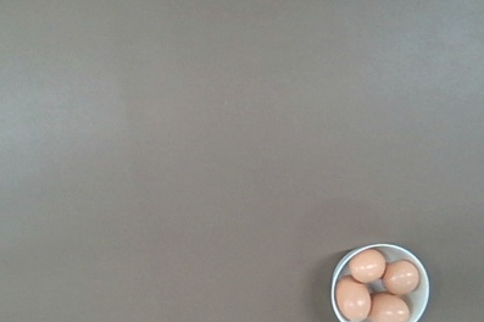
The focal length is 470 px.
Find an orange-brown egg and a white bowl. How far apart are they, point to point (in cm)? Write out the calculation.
Orange-brown egg: pixel (351, 294), depth ≈ 56.4 cm
White bowl: pixel (417, 299), depth ≈ 57.2 cm
Gap in the image plane ≈ 8.3 cm
Depth gap = 57.2 - 56.4 = 0.8 cm
Total distance = √(gap in the image plane² + depth gap²) = √(8.3² + 0.8²) = 8.3 cm
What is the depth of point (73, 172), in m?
0.592
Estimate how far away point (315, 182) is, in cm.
59.5
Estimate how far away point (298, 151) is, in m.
0.591
